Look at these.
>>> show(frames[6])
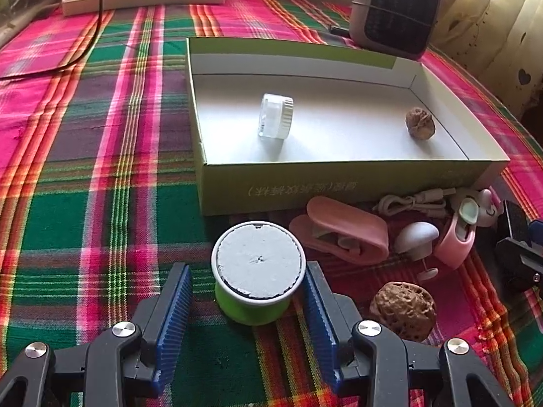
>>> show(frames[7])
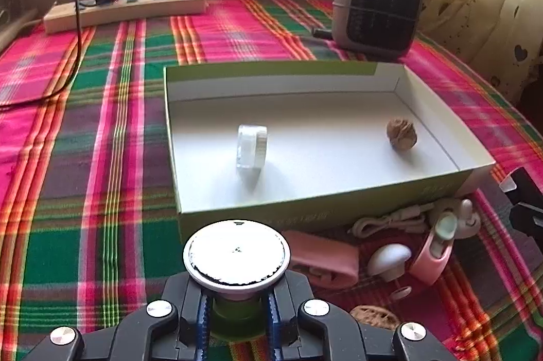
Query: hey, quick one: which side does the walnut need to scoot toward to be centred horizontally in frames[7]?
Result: left
